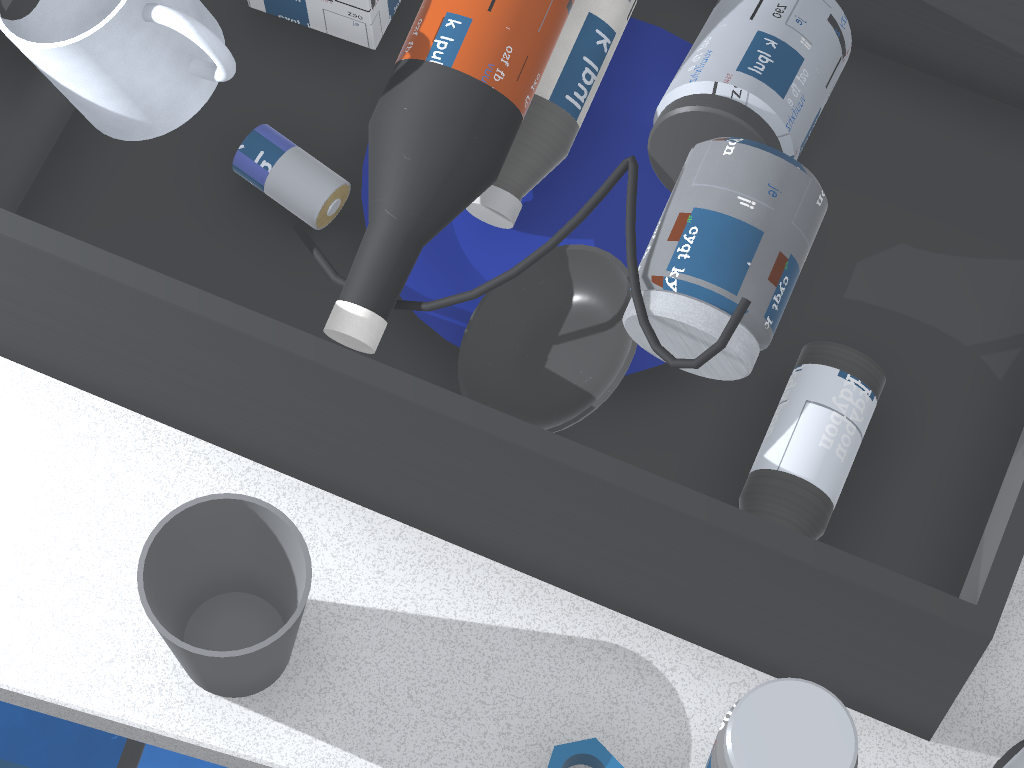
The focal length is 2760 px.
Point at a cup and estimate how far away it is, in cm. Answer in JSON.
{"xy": [226, 590], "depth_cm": 148.5}
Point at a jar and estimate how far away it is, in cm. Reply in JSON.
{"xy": [727, 253], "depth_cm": 140.6}
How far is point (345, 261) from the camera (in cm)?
157.4
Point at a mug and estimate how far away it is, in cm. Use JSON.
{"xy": [127, 60], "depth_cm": 143.3}
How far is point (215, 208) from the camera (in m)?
1.584
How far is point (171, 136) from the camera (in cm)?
160.2
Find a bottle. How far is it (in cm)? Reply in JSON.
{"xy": [556, 106], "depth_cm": 155.2}
